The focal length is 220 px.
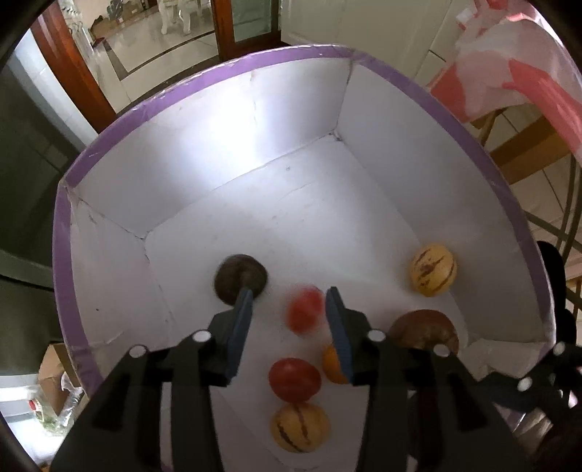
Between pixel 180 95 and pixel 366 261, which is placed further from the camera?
pixel 366 261

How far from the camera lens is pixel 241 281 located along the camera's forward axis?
0.517 feet

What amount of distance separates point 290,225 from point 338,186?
0.061m

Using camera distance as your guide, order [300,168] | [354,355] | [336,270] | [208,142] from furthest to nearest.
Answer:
[300,168]
[336,270]
[208,142]
[354,355]

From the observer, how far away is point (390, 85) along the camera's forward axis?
0.416ft

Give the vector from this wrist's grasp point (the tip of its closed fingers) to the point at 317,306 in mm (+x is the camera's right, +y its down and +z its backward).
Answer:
(21, 17, -35)

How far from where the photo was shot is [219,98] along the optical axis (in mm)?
127

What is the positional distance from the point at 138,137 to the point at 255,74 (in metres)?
0.090

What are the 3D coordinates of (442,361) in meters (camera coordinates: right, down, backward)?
(0.054, 0.044, -0.057)

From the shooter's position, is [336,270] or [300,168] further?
[300,168]

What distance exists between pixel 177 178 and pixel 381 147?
18.0 cm

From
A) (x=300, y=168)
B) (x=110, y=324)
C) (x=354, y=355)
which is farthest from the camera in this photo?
(x=300, y=168)

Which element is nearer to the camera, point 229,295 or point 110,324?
point 110,324

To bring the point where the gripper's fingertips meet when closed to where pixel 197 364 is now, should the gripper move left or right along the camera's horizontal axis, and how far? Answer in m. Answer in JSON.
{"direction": "left", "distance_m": 0.030}

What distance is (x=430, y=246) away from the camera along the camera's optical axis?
164mm

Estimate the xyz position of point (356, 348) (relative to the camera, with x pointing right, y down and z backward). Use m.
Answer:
(0.024, 0.040, -0.073)

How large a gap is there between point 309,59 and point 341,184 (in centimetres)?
12.1

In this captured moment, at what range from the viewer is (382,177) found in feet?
0.662

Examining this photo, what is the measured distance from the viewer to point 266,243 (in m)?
0.189

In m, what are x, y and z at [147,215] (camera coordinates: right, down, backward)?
(-0.127, -0.021, -0.169)

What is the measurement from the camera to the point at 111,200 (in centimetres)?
12.6

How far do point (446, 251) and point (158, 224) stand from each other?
0.260 m

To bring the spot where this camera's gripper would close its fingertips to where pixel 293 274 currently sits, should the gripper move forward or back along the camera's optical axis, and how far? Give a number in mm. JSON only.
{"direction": "forward", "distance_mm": 52}

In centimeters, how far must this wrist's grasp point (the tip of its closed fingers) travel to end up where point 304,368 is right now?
5.8

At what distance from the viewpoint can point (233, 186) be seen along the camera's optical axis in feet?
0.669

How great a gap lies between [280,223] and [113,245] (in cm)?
14.2

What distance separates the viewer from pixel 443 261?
14.8 cm
